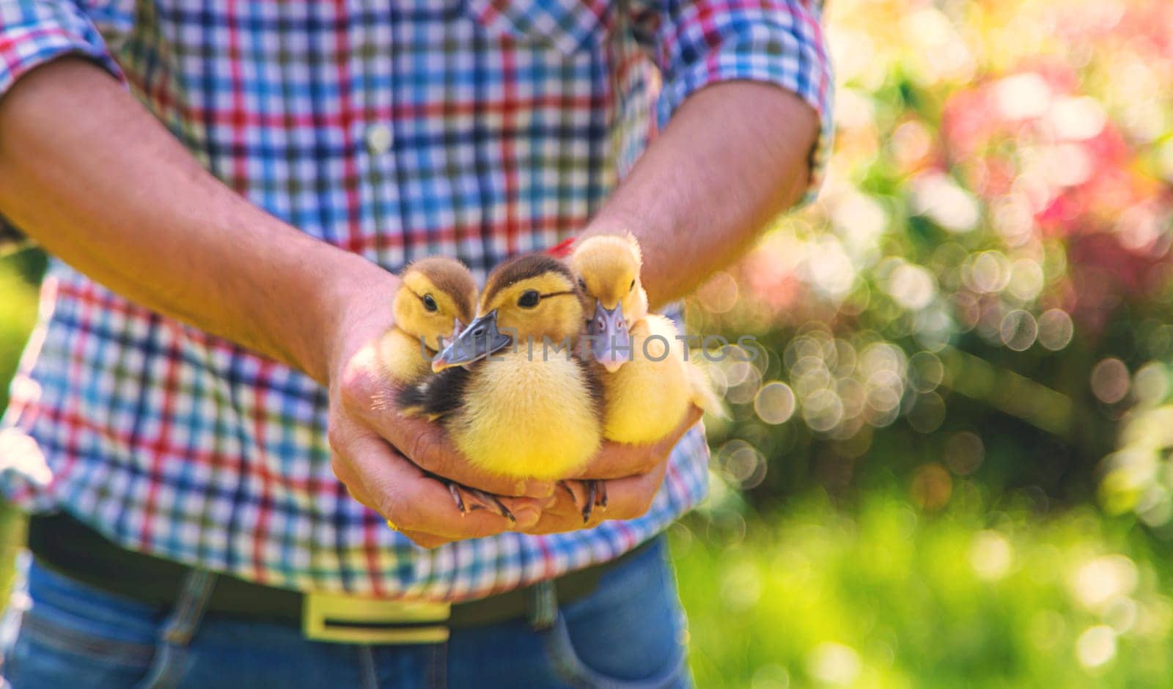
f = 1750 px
Query: How much jaw opening does the brown and yellow duckling at (520, 379) require (centimeters)? Format: JSON
Result: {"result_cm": 8.7}
